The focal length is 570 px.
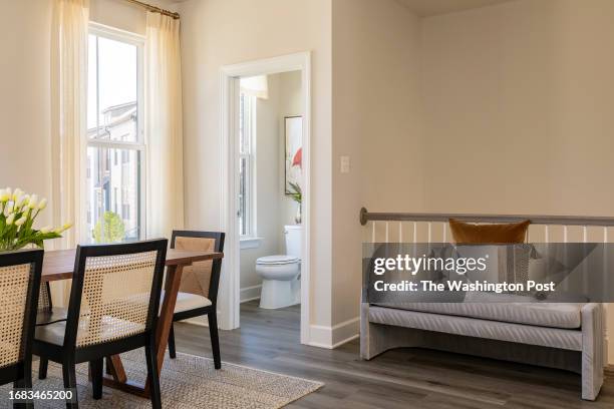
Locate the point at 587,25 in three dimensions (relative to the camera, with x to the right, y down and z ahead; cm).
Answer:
(227, -145, 459)

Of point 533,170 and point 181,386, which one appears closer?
point 181,386

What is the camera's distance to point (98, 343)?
2.54 metres

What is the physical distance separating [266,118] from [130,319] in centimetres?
386

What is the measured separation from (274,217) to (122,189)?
200 cm

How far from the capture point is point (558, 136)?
4762 millimetres

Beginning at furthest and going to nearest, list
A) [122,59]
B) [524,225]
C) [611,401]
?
[122,59], [524,225], [611,401]

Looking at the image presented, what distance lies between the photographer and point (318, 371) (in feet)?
11.7

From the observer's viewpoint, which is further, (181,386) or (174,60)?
(174,60)

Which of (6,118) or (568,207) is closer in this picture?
(6,118)

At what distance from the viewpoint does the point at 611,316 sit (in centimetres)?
461

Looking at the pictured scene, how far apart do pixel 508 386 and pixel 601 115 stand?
2.47 metres

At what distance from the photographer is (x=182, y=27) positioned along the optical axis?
499 centimetres

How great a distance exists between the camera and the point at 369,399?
308cm

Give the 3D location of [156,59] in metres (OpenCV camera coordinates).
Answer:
(-1.26, -1.21, 4.73)

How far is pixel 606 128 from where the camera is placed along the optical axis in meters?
4.52

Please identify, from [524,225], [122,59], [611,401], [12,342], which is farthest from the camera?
[122,59]

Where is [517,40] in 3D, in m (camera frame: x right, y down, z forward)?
(1.84, -1.43, 4.95)

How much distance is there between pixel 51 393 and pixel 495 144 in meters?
4.00

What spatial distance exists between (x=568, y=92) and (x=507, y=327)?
93.6 inches

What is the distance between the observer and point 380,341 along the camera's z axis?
3.90 metres

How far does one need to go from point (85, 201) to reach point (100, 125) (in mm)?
658

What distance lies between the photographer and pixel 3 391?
3182 mm
